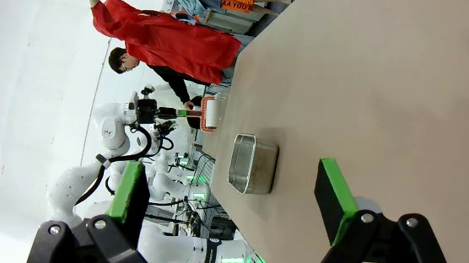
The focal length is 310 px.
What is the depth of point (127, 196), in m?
0.110
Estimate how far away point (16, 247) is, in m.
3.573
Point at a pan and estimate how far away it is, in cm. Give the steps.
Location: (252, 165)
Edge pixels: (247, 193), (258, 139)
Size in the image = √((258 − 247)² + (193 − 139)²) = 55 px
Physical size ≈ 11.0 cm
Depth = focal length × physical size / size in the image = 310 × 11.0 / 55 = 62.0 cm
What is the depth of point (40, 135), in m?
3.929
